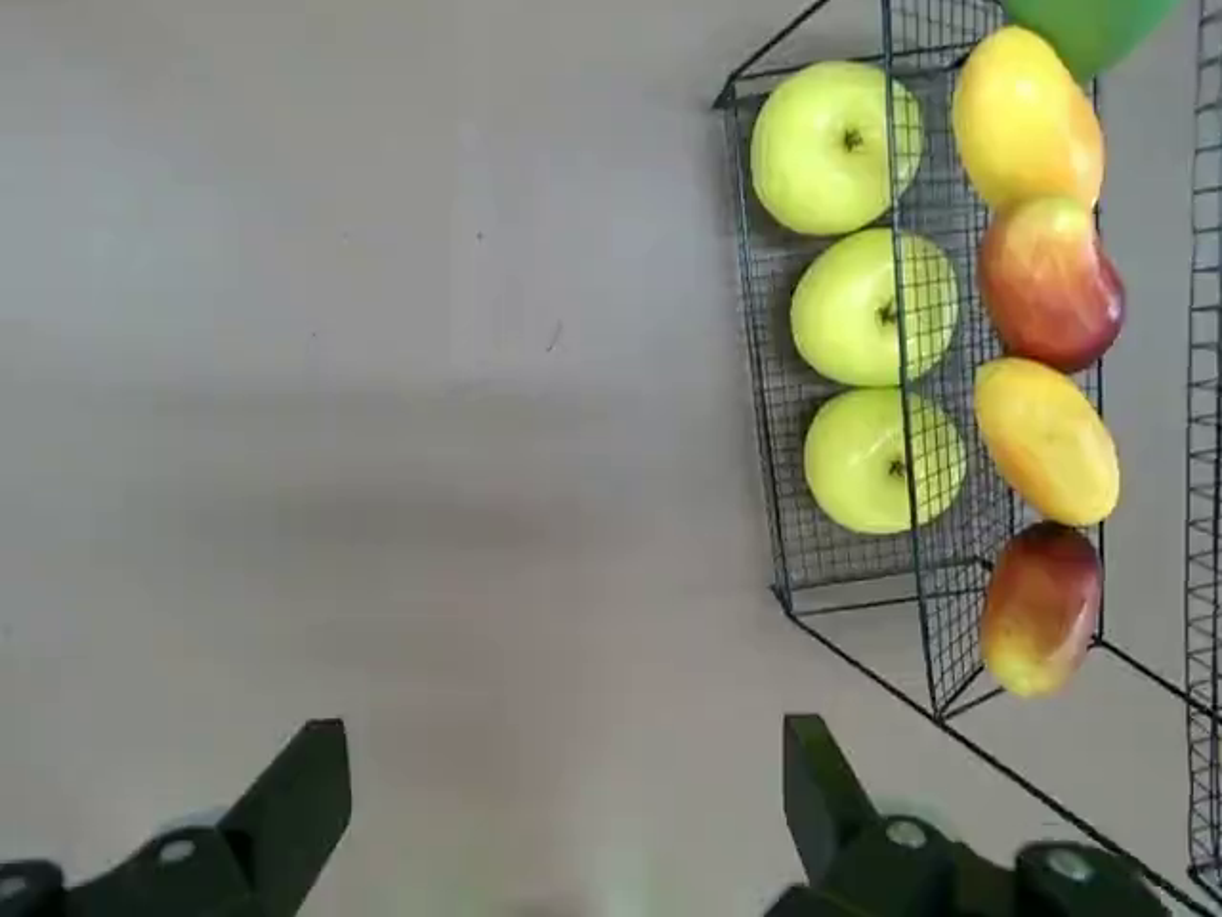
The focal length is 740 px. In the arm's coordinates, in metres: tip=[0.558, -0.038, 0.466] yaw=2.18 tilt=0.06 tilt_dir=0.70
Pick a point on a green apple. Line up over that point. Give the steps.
Green apple: at (860, 472)
Where the gripper would land: (601, 432)
Offset right in the picture ≈ 0.181 m
Offset up in the picture ≈ -0.019 m
Picture right, in the arm's axes = (cos(yaw), sin(yaw)) = (cos(2.18), sin(2.18)) = (-0.572, 0.820)
Picture up, in the arm's axes = (-sin(yaw), cos(yaw)) = (-0.820, -0.572)
Move = offset right · picture right + offset up · picture up = 0.181 · (-0.572, 0.820) + (-0.019) · (-0.820, -0.572) = (-0.088, 0.159) m
New position = tip + move = (0.558, -0.038) + (-0.088, 0.159) = (0.470, 0.121) m
Distance to move = √((-0.088)² + 0.159²) = 0.182 m
Lined up before the move (within 0.02 m)? 0.182 ≥ 0.02, so no
